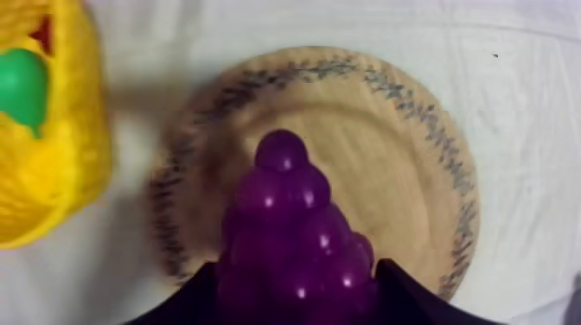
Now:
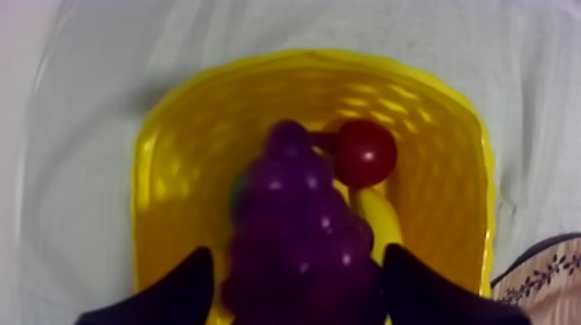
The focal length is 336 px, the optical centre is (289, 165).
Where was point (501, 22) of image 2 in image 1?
out of view
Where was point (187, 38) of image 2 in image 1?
out of view
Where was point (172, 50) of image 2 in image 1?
out of view
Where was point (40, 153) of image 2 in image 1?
out of view
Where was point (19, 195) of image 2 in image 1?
out of view
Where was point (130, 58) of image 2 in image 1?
out of view
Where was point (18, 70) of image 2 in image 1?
out of view
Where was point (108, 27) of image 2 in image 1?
out of view
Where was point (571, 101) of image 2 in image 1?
out of view
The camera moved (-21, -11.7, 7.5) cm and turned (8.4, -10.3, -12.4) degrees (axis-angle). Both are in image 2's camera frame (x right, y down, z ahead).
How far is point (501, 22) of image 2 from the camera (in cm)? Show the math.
Match in image 1: out of view, so can't triangulate
Depth by eye ≈ 27.1 cm
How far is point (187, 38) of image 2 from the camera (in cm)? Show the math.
Match in image 1: out of view, so can't triangulate
Depth by eye ≈ 30.0 cm
